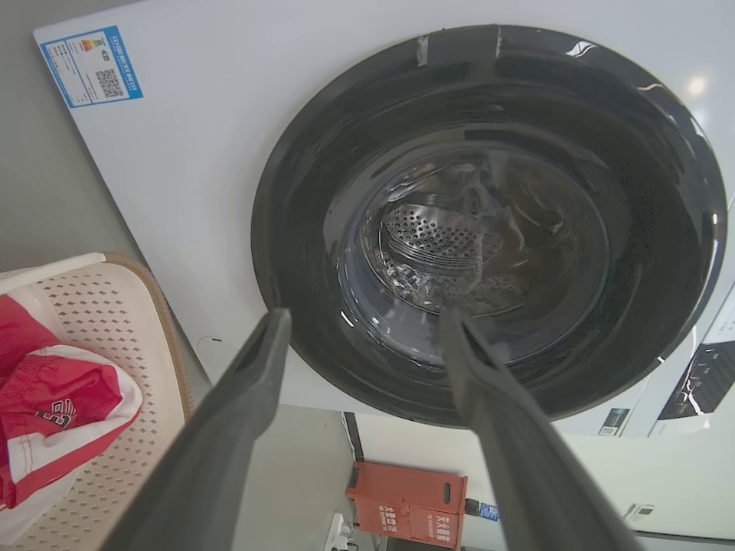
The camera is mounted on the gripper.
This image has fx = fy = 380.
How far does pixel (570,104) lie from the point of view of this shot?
I'd estimate 30.7 centimeters.
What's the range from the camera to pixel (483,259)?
The camera is 47.2 centimeters from pixel (483,259).
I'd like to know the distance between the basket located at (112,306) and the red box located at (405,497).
Somewhere around 179.1 centimeters.
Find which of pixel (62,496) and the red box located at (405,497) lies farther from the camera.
the red box located at (405,497)
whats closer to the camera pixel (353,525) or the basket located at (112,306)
The basket located at (112,306) is in front.
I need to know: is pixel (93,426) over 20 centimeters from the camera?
Yes.
